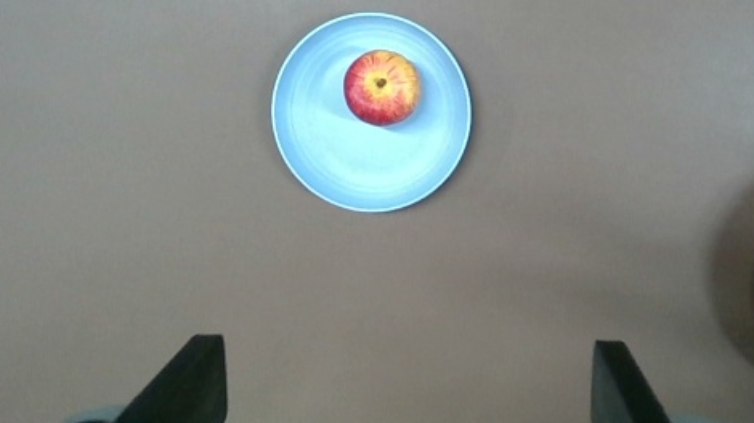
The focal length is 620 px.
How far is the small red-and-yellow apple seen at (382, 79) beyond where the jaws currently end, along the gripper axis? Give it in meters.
0.419 m
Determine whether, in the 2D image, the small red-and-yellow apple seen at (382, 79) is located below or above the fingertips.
Above
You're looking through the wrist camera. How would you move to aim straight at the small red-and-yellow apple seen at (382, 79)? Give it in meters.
Left by 0.052 m, up by 0.083 m
